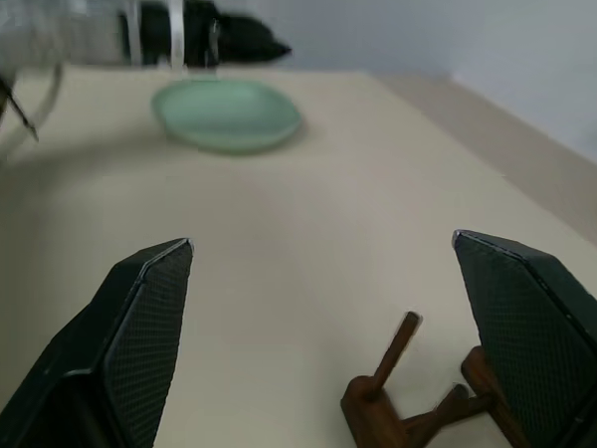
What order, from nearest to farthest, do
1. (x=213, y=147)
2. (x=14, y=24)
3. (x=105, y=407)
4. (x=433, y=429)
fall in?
(x=105, y=407), (x=433, y=429), (x=14, y=24), (x=213, y=147)

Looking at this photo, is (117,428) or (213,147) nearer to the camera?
(117,428)

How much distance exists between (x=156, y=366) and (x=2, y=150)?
43.7 centimetres

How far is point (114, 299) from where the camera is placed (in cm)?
6.6

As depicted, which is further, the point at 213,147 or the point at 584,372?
the point at 213,147

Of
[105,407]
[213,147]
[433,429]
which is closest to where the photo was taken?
[105,407]

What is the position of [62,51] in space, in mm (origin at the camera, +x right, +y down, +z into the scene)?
(-211, -155, 343)

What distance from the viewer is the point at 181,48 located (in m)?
0.367

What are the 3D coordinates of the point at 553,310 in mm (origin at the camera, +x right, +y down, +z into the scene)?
(43, 14, 66)

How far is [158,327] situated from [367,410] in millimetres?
191

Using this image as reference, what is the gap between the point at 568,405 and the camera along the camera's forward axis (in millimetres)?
63

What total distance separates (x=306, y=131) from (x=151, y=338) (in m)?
0.494

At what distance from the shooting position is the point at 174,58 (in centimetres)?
37.2

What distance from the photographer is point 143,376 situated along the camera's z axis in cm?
6.8

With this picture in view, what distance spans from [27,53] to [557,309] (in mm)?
418

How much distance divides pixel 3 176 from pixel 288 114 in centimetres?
34.4

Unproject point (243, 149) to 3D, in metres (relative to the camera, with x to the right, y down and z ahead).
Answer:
(-0.066, -0.089, 0.470)

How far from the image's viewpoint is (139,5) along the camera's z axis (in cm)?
34.9

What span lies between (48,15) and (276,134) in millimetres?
262

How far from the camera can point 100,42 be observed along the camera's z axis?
0.348 metres

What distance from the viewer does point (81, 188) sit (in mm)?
371

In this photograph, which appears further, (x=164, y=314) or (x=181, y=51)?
(x=181, y=51)

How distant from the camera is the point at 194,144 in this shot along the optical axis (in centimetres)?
46.2
